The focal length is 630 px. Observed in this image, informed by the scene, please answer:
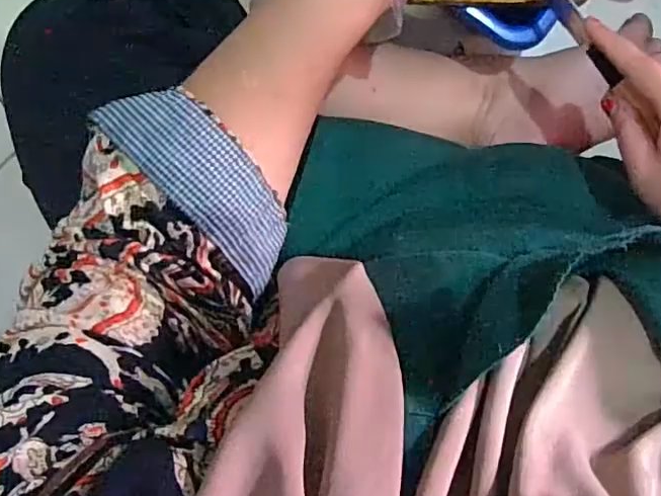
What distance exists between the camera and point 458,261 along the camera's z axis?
261mm

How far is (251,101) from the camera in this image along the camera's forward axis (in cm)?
31.2

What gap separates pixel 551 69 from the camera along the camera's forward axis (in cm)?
48.1

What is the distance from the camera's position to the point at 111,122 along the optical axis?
318mm

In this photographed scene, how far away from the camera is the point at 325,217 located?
1.300 feet

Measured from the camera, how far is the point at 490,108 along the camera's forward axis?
464 millimetres

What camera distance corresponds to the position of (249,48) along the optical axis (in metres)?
0.310

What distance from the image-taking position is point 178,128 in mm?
310
